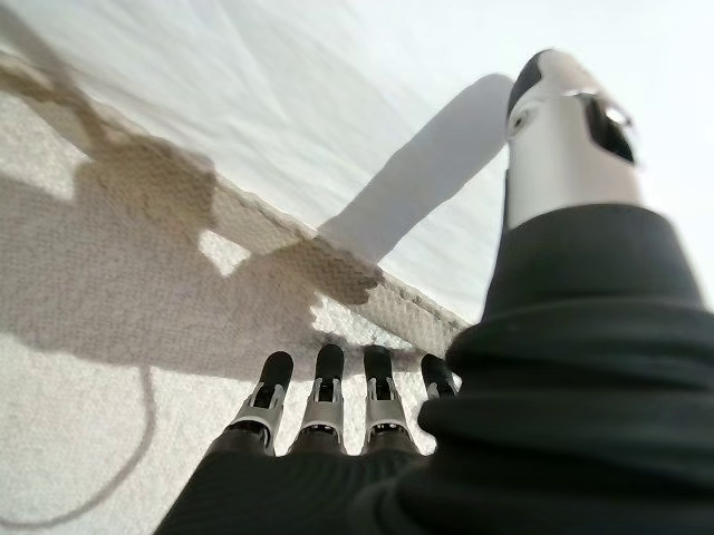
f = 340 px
<question>Work out how far the point at column 617, row 461 is from the camera's viewpoint.</question>
<answer>Around 0.042 m.</answer>
<question>Does this frame include the hem? True or false?</question>
<answer>true</answer>
<question>the depth at the point at column 203, row 232?</question>
<answer>0.126 m from the camera.</answer>
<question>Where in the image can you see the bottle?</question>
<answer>I don't see any bottle in this image.</answer>
